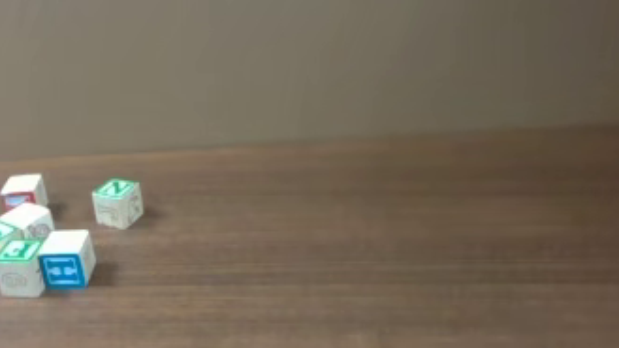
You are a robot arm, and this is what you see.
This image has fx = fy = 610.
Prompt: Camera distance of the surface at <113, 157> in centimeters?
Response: 60.7 centimetres

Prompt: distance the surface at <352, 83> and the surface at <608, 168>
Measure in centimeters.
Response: 23.1 centimetres

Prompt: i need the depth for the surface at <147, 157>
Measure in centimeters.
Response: 60.6 centimetres

